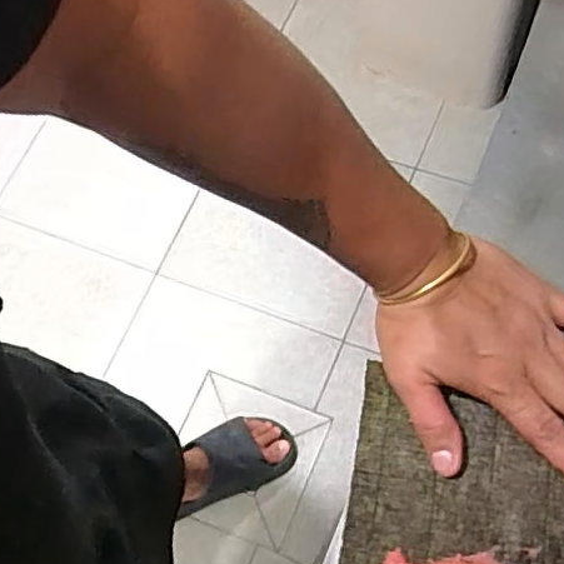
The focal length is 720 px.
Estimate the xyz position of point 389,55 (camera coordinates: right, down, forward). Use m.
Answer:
(0.226, -0.470, 1.541)

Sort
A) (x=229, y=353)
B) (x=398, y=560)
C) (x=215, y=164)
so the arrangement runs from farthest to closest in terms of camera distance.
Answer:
(x=229, y=353) > (x=398, y=560) > (x=215, y=164)

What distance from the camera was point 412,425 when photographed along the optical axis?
0.433 meters

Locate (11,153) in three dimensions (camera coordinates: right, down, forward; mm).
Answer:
(-557, -263, 1540)

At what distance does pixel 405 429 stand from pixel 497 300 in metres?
0.095

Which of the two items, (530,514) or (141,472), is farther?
(141,472)

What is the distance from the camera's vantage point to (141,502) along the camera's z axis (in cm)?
64.5

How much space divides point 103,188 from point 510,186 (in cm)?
112.1

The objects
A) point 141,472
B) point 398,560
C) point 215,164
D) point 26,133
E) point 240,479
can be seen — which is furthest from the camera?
point 26,133

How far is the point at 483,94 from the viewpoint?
57.39 inches

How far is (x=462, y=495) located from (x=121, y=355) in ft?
3.389

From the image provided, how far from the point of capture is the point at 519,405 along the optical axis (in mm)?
411

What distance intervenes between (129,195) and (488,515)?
118.3 cm

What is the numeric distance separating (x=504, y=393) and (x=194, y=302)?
1021 mm

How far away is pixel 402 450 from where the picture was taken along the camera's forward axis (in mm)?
429

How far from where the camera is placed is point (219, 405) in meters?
1.289

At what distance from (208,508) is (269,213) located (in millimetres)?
946

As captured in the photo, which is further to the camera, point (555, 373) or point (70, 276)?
point (70, 276)

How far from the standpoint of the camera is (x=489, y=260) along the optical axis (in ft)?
1.463

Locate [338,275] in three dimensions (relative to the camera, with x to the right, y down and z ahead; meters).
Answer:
(0.105, -0.010, 1.340)

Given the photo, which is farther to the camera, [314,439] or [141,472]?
[314,439]

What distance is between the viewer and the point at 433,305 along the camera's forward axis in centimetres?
42.2

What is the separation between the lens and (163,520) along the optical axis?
2.272 ft
